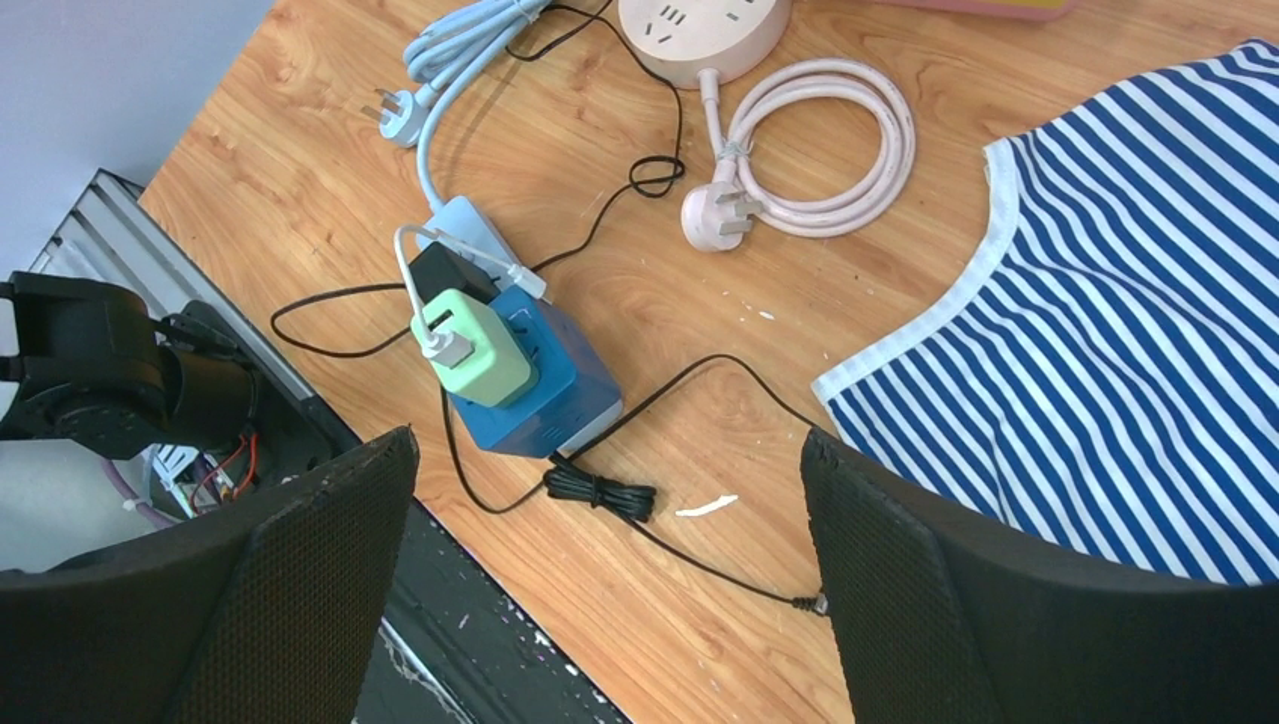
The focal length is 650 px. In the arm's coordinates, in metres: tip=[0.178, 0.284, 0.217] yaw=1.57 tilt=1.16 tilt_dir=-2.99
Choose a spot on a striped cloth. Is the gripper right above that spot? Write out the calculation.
Striped cloth: pixel (1064, 400)
Going straight down, the gripper lands at: (754, 495)
Offset right in the picture ~ 0.141 m
Offset up in the picture ~ 0.037 m
Picture right, in the arm's axes = (cos(yaw), sin(yaw)) = (cos(1.57), sin(1.57)) = (0.001, 1.000)
Picture up, in the arm's axes = (-sin(yaw), cos(yaw)) = (-1.000, 0.001)
Move = offset right * picture right + offset up * picture up = 0.141 * (0.001, 1.000) + 0.037 * (-1.000, 0.001) = (-0.037, 0.141) m
Target = tip + move = (0.178, 0.284) + (-0.037, 0.141) = (0.141, 0.425) m
Length of the move = sqrt((-0.037)**2 + 0.141**2) = 0.146 m
Lined up (within 0.02 m)? 0.146 >= 0.02, so no
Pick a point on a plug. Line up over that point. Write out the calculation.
Plug: pixel (717, 210)
Going straight down, the gripper lands at: (754, 495)
Offset right in the picture ~ -0.006 m
Offset up in the picture ~ 0.145 m
Picture right, in the arm's axes = (cos(yaw), sin(yaw)) = (cos(1.57), sin(1.57)) = (0.001, 1.000)
Picture up, in the arm's axes = (-sin(yaw), cos(yaw)) = (-1.000, 0.001)
Move = offset right * picture right + offset up * picture up = -0.006 * (0.001, 1.000) + 0.145 * (-1.000, 0.001) = (-0.145, -0.006) m
Target = tip + move = (0.178, 0.284) + (-0.145, -0.006) = (0.033, 0.278) m
Length of the move = sqrt((-0.145)**2 + (-0.006)**2) = 0.145 m
Already lined up (within 0.02 m)? 0.145 >= 0.02, so no
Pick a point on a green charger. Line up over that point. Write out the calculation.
Green charger: pixel (490, 377)
Going straight down, the gripper lands at: (754, 495)
Offset right in the picture ~ -0.082 m
Offset up in the picture ~ 0.040 m
Picture right, in the arm's axes = (cos(yaw), sin(yaw)) = (cos(1.57), sin(1.57)) = (0.001, 1.000)
Picture up, in the arm's axes = (-sin(yaw), cos(yaw)) = (-1.000, 0.001)
Move = offset right * picture right + offset up * picture up = -0.082 * (0.001, 1.000) + 0.040 * (-1.000, 0.001) = (-0.040, -0.082) m
Target = tip + move = (0.178, 0.284) + (-0.040, -0.082) = (0.138, 0.202) m
Length of the move = sqrt((-0.040)**2 + (-0.082)**2) = 0.091 m
Already lined up (within 0.02 m)? 0.091 >= 0.02, so no
